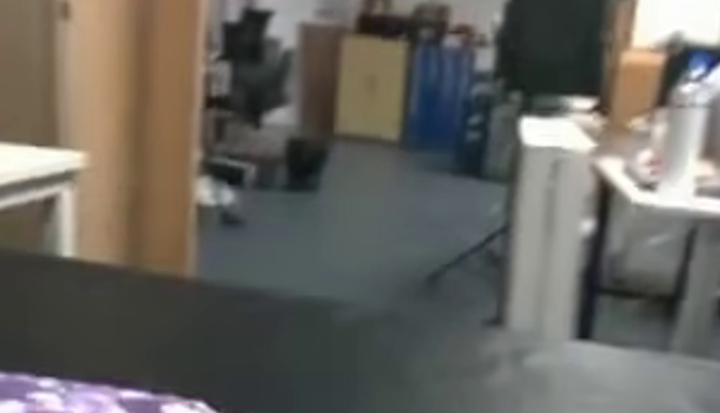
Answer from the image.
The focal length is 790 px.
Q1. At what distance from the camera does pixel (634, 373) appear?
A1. Close to 0.514 m.

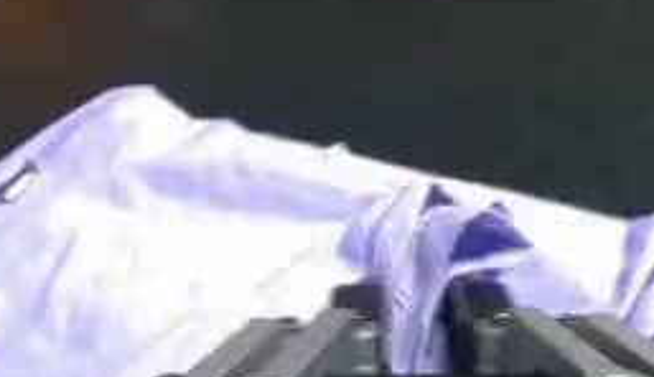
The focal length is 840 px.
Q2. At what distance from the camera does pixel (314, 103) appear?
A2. Close to 0.396 m.

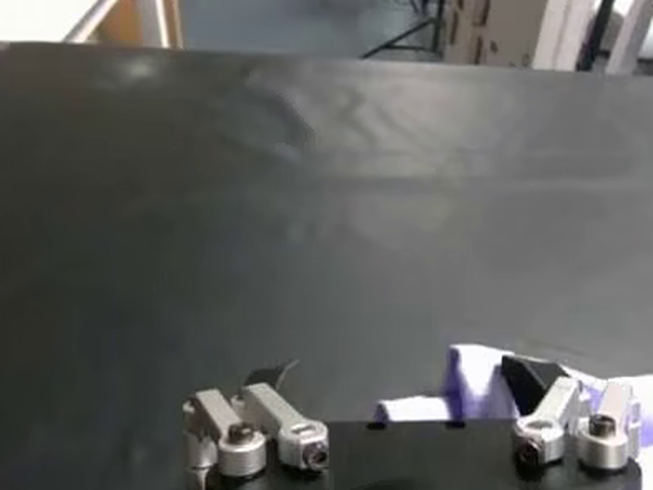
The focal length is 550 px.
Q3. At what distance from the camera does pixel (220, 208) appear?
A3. Close to 0.343 m.

